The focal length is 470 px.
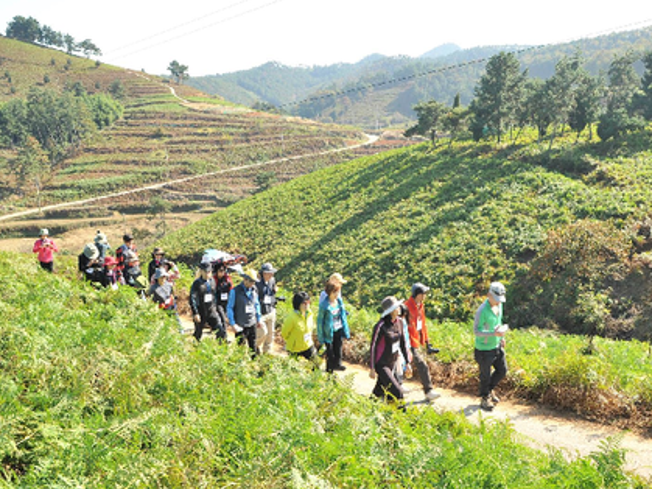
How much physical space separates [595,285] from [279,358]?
17842 millimetres

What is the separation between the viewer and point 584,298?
19383 millimetres

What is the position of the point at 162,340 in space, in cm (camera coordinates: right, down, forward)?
(-240, 143, 726)

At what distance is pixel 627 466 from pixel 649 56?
173 feet

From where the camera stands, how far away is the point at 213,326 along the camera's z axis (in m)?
10.0

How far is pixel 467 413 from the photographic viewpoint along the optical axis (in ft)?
26.2

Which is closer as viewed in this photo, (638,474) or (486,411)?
(638,474)

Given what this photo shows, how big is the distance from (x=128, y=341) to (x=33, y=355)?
123 centimetres

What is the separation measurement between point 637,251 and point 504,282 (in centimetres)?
645

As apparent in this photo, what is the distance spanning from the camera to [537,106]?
3982 cm

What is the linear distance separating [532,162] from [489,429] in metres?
34.4

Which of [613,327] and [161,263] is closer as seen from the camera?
[161,263]

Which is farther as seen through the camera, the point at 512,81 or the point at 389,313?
the point at 512,81

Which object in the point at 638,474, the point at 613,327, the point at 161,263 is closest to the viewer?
the point at 638,474

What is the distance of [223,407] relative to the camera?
5.04m

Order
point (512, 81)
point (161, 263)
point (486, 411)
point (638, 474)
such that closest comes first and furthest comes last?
point (638, 474) < point (486, 411) < point (161, 263) < point (512, 81)

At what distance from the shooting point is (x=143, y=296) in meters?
12.0

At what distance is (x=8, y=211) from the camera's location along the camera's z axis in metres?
76.7

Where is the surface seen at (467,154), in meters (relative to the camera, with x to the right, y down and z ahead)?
(13.29, -8.35, 42.60)

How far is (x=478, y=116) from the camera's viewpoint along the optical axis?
45062mm

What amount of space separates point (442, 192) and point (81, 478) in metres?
33.6

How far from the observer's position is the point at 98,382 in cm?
571

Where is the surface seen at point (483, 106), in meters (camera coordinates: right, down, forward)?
(15.44, -13.46, 44.54)
